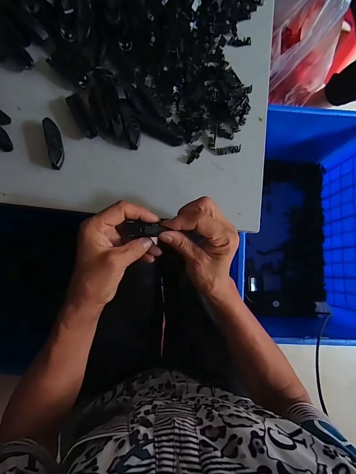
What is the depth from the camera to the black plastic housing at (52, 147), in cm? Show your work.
Edge pixels: (47, 117), (59, 170)
Physical span across the line of sight ≈ 7.6 cm
Span in pixels = √((59 - 47)² + (170 - 117)²) = 54 px
Focal length ≈ 250 px
Depth = focal length · physical span / span in pixels = 250 · 7.6 / 54 = 35.2 cm
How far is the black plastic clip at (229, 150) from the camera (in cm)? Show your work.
Edge pixels: (215, 152), (241, 148)
Physical span across the line of sight ≈ 3.8 cm
Span in pixels = √((241 - 215)² + (152 - 148)²) = 26 px
Depth = focal length · physical span / span in pixels = 250 · 3.8 / 26 = 36.5 cm
